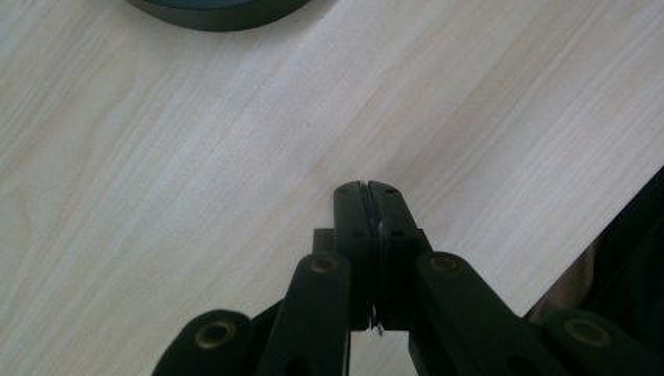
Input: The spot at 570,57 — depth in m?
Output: ~0.175m.
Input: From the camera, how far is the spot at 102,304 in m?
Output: ~0.183m.
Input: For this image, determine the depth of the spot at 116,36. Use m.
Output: ~0.163m.
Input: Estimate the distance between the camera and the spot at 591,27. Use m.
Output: ~0.174m.
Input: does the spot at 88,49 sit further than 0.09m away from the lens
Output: Yep.
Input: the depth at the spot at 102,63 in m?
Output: ~0.164m.
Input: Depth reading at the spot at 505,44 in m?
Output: ~0.173m.
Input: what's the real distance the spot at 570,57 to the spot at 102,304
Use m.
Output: ~0.281m.
